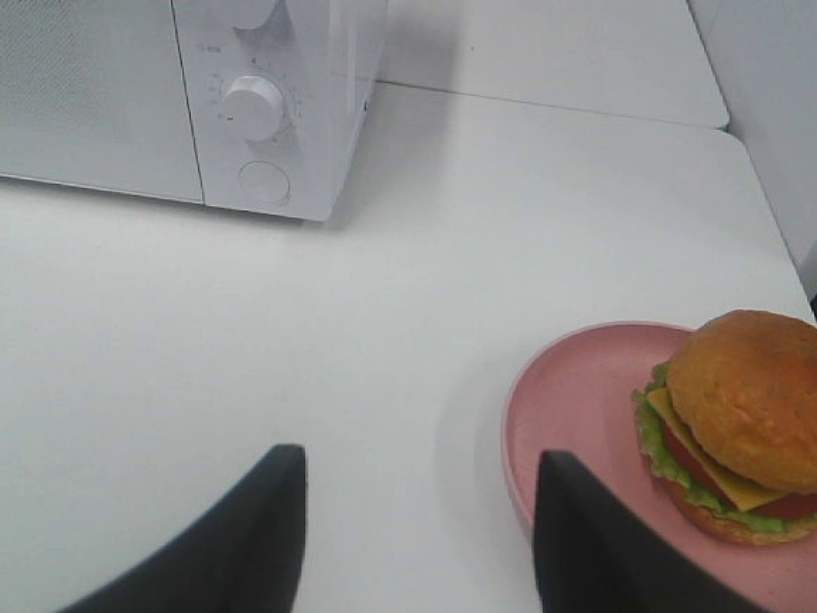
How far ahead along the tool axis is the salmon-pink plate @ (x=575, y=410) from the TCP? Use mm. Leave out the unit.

267

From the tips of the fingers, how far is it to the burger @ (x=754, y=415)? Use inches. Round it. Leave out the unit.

10

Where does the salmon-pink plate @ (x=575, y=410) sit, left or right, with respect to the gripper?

right

